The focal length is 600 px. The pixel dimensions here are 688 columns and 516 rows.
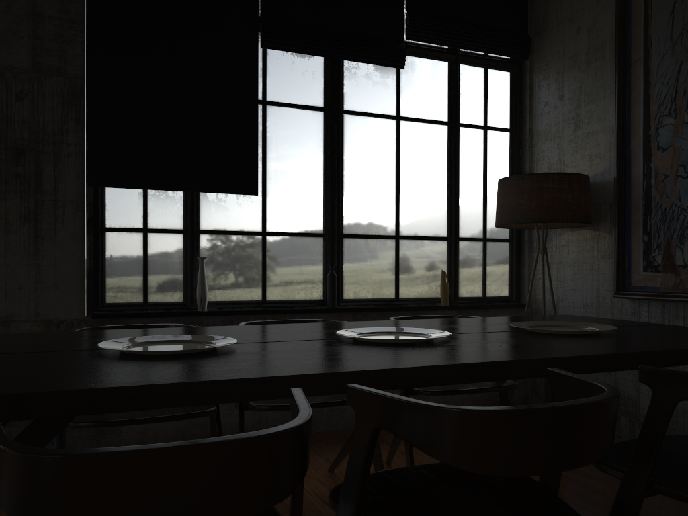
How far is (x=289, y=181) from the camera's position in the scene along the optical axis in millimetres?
4801

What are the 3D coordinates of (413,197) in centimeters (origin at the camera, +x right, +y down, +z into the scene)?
(61, -70, 523)

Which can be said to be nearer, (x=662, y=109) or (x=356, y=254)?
(x=662, y=109)

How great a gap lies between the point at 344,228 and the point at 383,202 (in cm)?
43

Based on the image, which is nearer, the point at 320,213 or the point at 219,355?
the point at 219,355

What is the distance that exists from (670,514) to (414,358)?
212 cm

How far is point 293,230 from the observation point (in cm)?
482

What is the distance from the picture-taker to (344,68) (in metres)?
4.97

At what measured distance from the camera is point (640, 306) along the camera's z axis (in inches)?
176

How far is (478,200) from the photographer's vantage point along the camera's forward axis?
18.0ft

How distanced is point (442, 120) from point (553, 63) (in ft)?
3.66

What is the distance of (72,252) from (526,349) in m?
3.16

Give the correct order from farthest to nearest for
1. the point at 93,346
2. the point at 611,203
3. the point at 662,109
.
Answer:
the point at 611,203 → the point at 662,109 → the point at 93,346

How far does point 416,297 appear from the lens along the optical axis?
17.3 feet

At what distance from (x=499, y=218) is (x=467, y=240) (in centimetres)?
66

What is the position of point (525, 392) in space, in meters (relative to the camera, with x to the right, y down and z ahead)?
(1.71, 1.08, 5.60)

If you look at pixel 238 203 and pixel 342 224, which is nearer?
pixel 238 203

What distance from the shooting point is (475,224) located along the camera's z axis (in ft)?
18.0

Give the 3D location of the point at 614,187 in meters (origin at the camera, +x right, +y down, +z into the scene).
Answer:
(2.06, -0.68, 4.54)

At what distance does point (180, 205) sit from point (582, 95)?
11.2 ft

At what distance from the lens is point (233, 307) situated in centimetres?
460

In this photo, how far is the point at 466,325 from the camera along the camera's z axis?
3362 mm

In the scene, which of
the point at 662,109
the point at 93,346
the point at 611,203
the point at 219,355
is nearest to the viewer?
the point at 219,355
